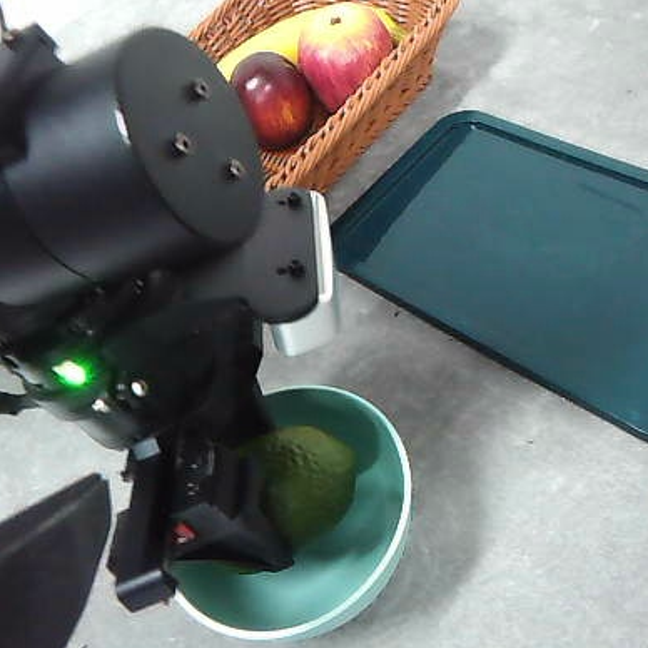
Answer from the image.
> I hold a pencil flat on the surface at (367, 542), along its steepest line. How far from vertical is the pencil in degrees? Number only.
81
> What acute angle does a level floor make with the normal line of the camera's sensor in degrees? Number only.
50
